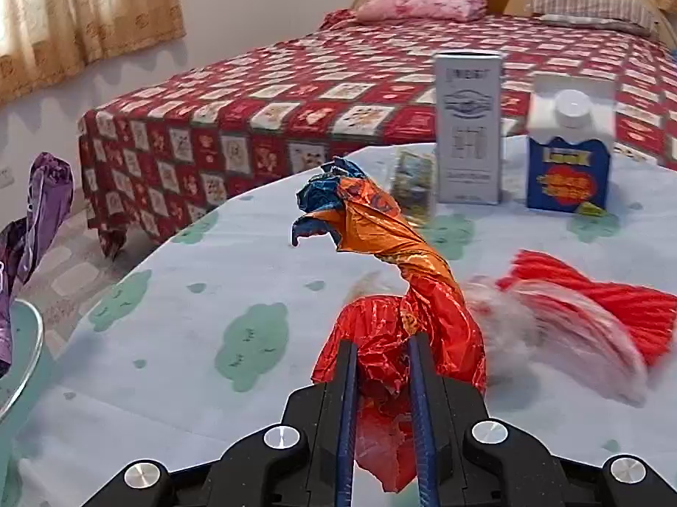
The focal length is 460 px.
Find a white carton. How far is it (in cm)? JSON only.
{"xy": [466, 77], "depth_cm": 34.2}
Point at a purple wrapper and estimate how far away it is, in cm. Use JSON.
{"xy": [15, 253], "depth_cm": 20.5}
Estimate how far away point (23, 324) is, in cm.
33.9
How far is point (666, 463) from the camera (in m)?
0.16
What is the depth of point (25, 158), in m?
1.71
